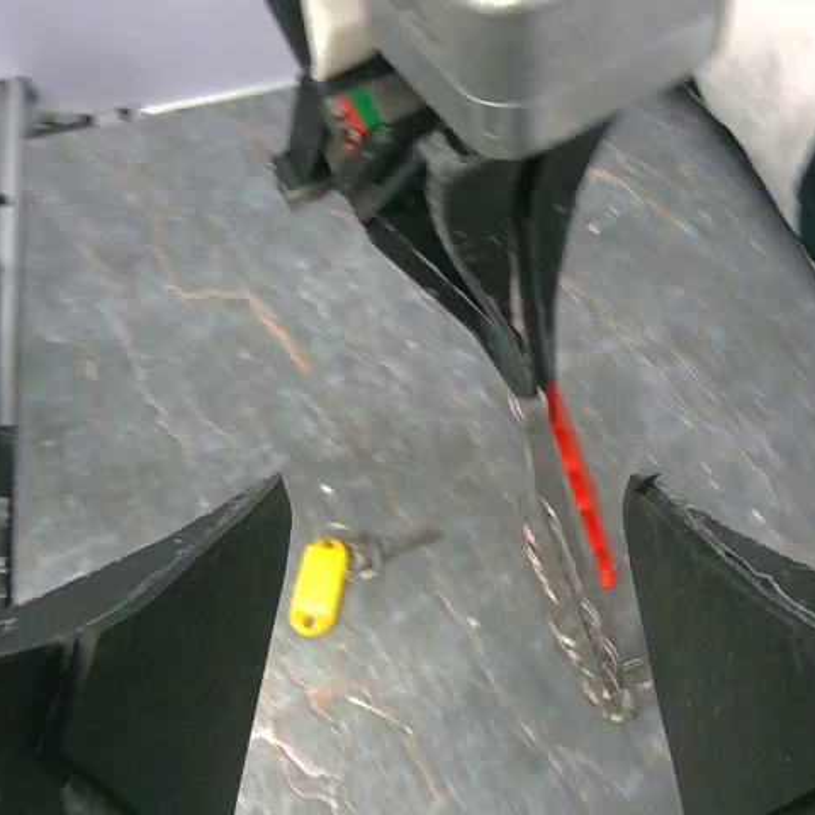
whats the distance to the yellow key at (320, 586) from the gripper fingers
Round it.
Answer: Around 0.23 metres
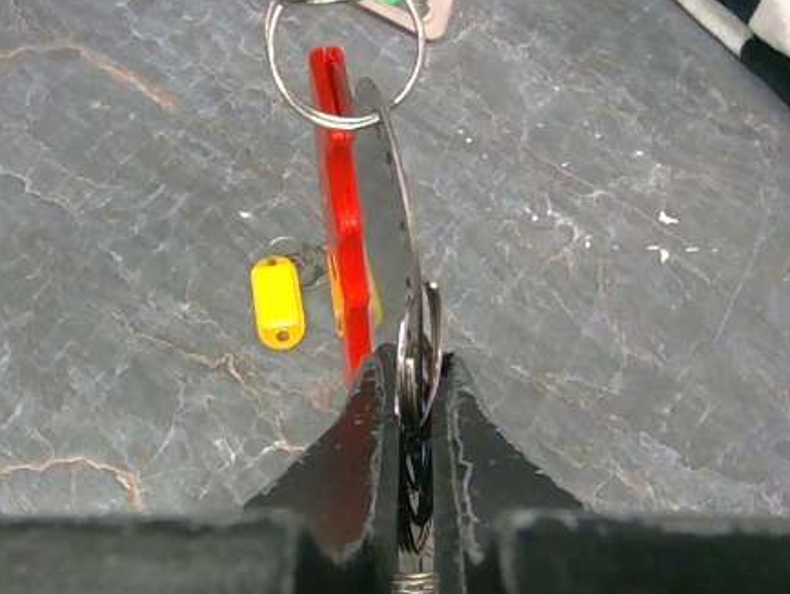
whats the distance to the yellow key at (275, 276) from the gripper fingers
Round it.
Answer: Around 0.24 metres
